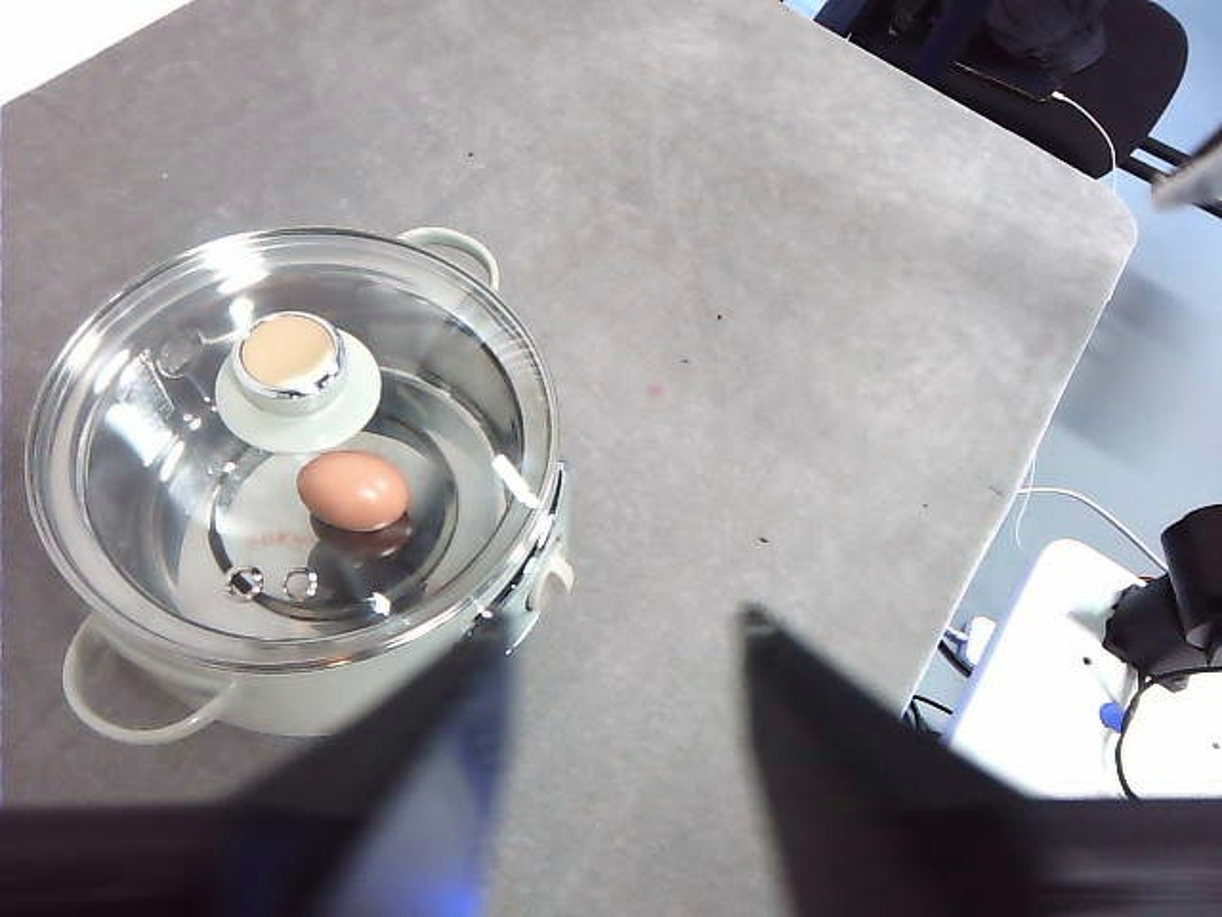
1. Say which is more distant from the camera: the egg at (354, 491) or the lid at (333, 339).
egg
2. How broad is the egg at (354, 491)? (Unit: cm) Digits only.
6.0
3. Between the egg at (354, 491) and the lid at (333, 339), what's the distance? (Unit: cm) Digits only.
12.8
